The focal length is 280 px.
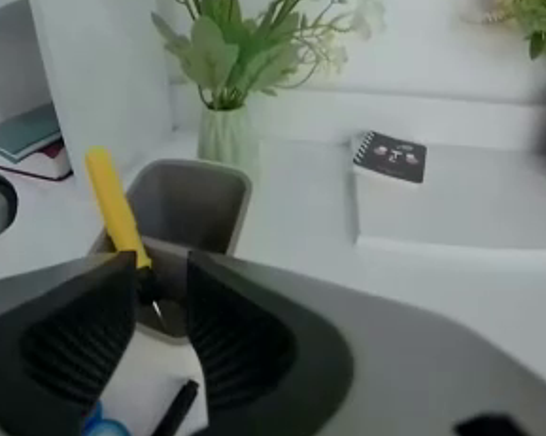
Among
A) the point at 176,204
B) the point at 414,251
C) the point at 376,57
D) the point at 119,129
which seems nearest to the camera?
the point at 176,204

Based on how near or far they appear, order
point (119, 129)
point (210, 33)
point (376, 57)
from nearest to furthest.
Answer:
point (210, 33), point (119, 129), point (376, 57)

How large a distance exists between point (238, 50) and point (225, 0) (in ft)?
0.109

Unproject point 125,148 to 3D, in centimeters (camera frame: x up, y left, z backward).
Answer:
(8.7, 19.5, -34.4)

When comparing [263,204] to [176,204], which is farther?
[263,204]

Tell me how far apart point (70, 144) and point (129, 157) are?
111 mm

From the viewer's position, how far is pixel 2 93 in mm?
308

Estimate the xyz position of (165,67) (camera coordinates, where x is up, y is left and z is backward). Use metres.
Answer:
(0.241, 0.164, -0.394)

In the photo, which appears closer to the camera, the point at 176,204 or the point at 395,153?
the point at 176,204

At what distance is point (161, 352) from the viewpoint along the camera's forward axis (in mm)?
185

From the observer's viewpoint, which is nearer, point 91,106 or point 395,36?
point 91,106

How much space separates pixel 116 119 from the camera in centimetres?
30.8

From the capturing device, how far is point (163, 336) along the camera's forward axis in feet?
0.469

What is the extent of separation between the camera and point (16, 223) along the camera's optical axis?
248 mm

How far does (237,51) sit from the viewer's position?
15.6 cm

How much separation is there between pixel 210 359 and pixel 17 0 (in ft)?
1.094

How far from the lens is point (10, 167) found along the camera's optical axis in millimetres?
294

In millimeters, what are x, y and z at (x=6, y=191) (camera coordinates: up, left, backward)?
(2, 110, -88)

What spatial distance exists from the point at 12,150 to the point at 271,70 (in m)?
0.309

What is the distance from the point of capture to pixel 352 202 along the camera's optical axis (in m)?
0.336

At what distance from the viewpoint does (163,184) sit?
0.225 meters

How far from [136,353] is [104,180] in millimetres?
123

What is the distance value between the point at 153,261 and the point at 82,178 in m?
0.175
